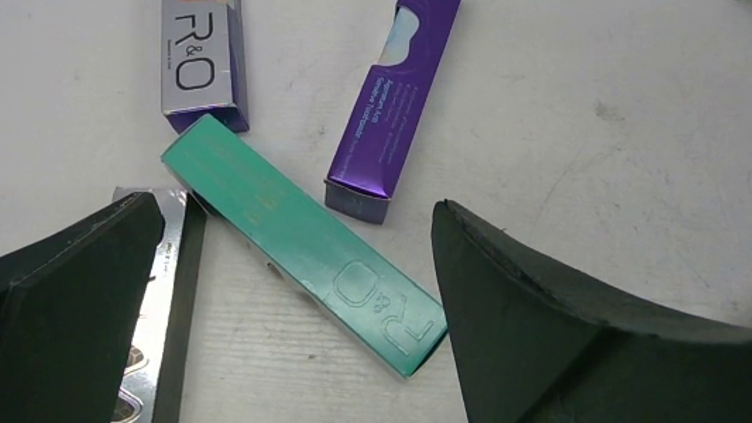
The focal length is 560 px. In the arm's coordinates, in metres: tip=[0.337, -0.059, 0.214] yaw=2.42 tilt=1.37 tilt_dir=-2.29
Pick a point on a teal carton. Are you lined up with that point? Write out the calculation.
Teal carton: pixel (312, 250)
Going straight down, the gripper lands at: (324, 334)
Gap right in the picture: about -0.005 m
Gap up in the picture: about 0.036 m
Picture right, in the arm's axes = (cos(yaw), sin(yaw)) = (cos(2.42), sin(2.42)) = (-0.751, 0.661)
Picture up, in the arm's axes = (-sin(yaw), cos(yaw)) = (-0.661, -0.751)
Move = gap right * picture right + gap up * picture up = -0.005 * (-0.751, 0.661) + 0.036 * (-0.661, -0.751) = (-0.020, -0.030) m
New position = tip + move = (0.337, -0.059) + (-0.020, -0.030) = (0.317, -0.089) m
Distance to move = sqrt((-0.020)^2 + (-0.030)^2) = 0.036 m
Lined up (within 0.02 m)? 0.036 >= 0.02, so no
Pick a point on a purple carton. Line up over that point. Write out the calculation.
Purple carton: pixel (378, 134)
Going straight down, the gripper lands at: (324, 334)
Gap right in the picture: about 0.034 m
Gap up in the picture: about 0.104 m
Picture right, in the arm's axes = (cos(yaw), sin(yaw)) = (cos(2.42), sin(2.42)) = (-0.751, 0.661)
Picture up, in the arm's axes = (-sin(yaw), cos(yaw)) = (-0.661, -0.751)
Move = gap right * picture right + gap up * picture up = 0.034 * (-0.751, 0.661) + 0.104 * (-0.661, -0.751) = (-0.094, -0.056) m
New position = tip + move = (0.337, -0.059) + (-0.094, -0.056) = (0.243, -0.115) m
Distance to move = sqrt((-0.094)^2 + (-0.056)^2) = 0.109 m
Already lined up (within 0.02 m)? 0.109 >= 0.02, so no
